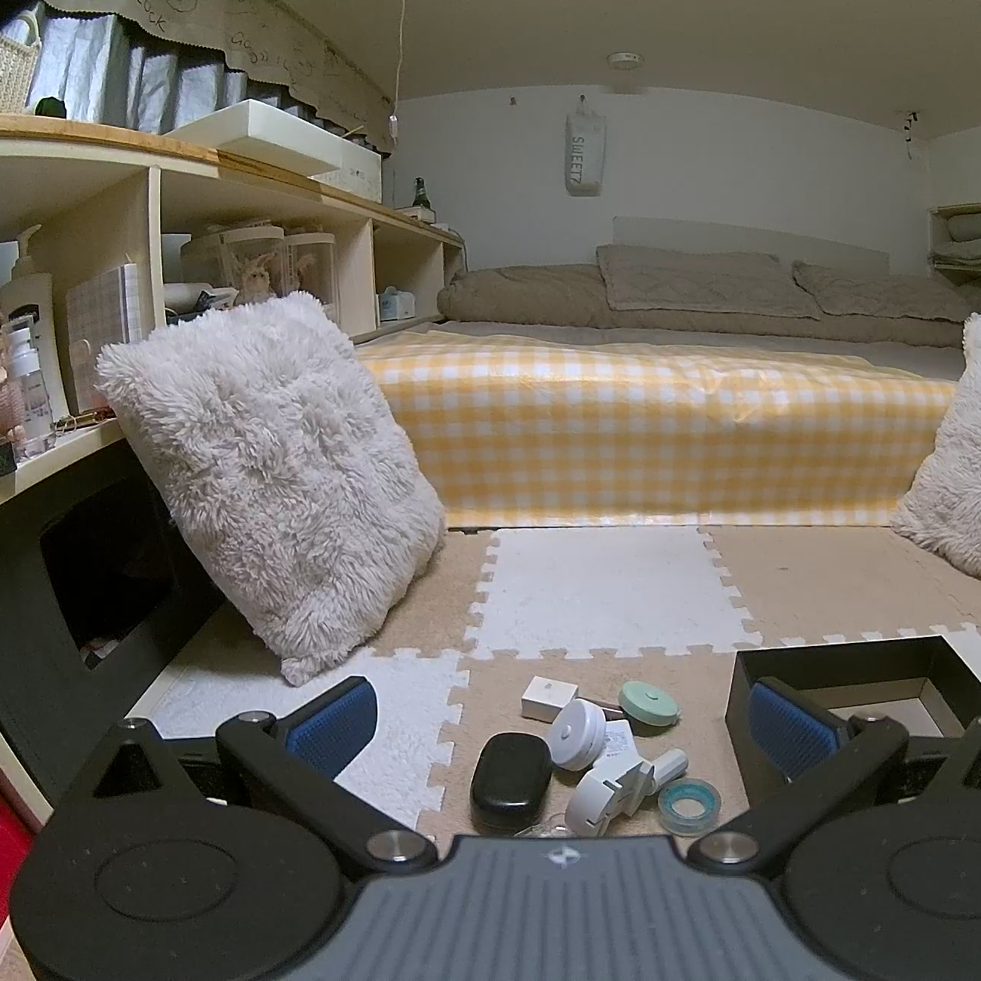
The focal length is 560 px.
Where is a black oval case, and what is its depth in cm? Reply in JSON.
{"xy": [509, 779], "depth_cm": 35.3}
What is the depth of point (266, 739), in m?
0.08
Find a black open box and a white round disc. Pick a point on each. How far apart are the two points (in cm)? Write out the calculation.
Black open box: at (851, 684), depth ~ 41.8 cm
White round disc: at (579, 734), depth ~ 38.1 cm
Gap in the image plane ~ 23.1 cm
Depth gap = 41.8 - 38.1 = 3.7 cm
Distance = sqrt(gap in the image plane**2 + depth gap**2) = sqrt(23.1**2 + 3.7**2) = 23.4 cm
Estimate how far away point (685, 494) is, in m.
0.78
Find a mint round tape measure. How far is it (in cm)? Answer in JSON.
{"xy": [647, 704], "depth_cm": 42.9}
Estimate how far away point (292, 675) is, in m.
0.48
